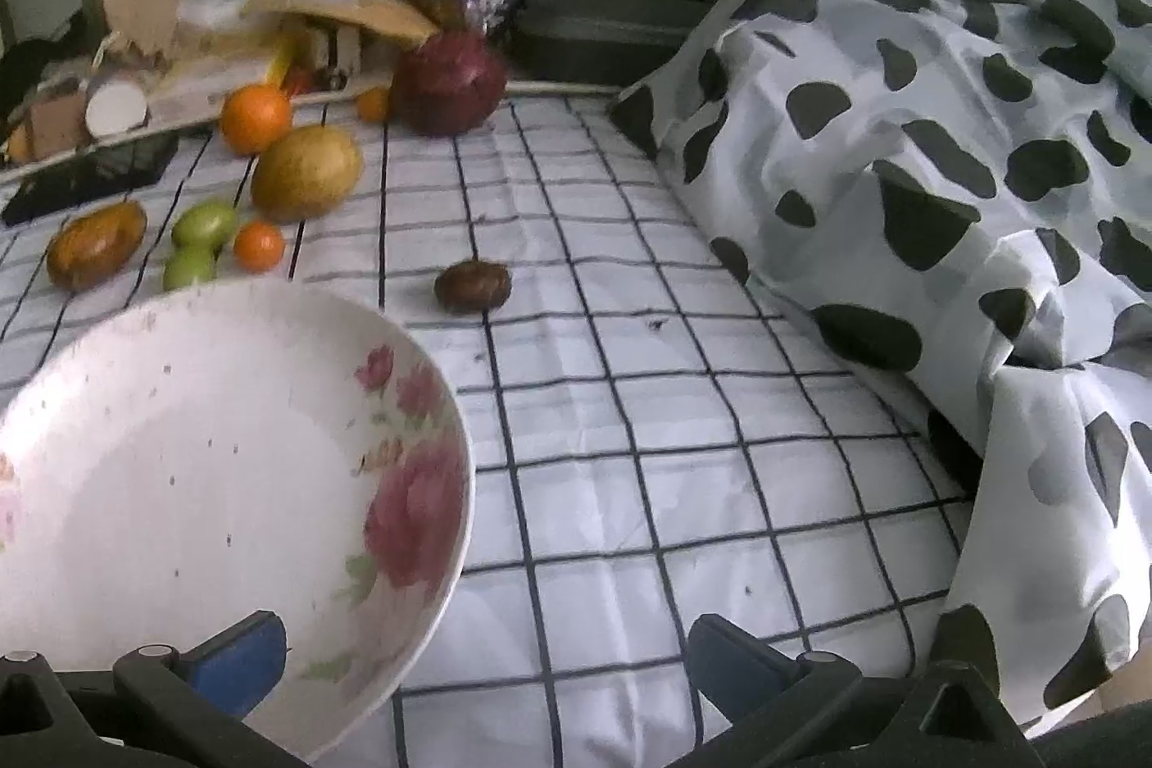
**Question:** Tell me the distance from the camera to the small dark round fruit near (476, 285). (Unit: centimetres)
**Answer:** 26 cm

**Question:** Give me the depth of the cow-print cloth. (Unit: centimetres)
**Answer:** 25 cm

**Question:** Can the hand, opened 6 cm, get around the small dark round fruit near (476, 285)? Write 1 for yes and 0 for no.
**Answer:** 1

